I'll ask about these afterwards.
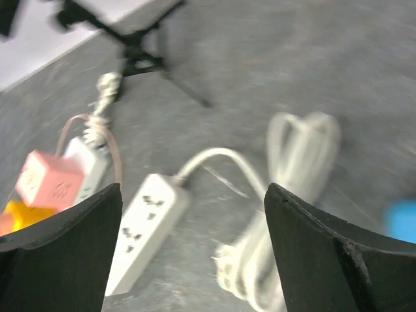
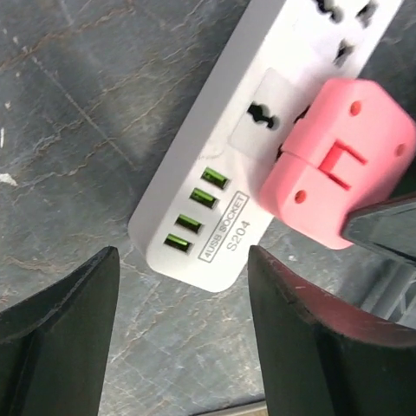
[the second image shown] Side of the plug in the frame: right.
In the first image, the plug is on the left.
